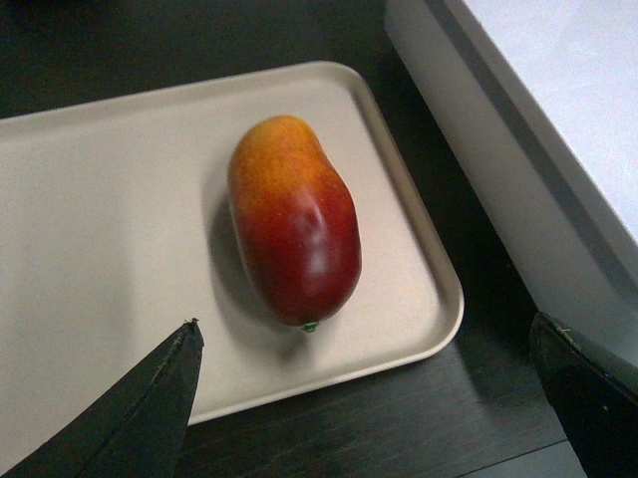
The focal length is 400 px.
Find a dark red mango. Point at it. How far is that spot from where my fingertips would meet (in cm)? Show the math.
Where the fingertips would meet: at (363, 338), depth ≈ 10.0 cm
Dark red mango: at (296, 225), depth ≈ 17.8 cm
Ahead = object depth - fingertip depth = 17.8 - 10.0 = 7.8 cm
Right of the fingertips ≈ -2.3 cm
Down from the fingertips ≈ -3.2 cm
Straight-line distance = sqrt(ahead^2 + right^2 + down^2) = sqrt(7.8^2 + (-2.3)^2 + (-3.2)^2) = 8.7 cm
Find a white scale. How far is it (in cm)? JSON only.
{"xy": [559, 128], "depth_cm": 15.9}
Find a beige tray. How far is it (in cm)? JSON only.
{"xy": [100, 229], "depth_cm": 23.8}
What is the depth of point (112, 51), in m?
0.314
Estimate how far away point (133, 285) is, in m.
0.222
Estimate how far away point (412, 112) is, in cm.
27.9
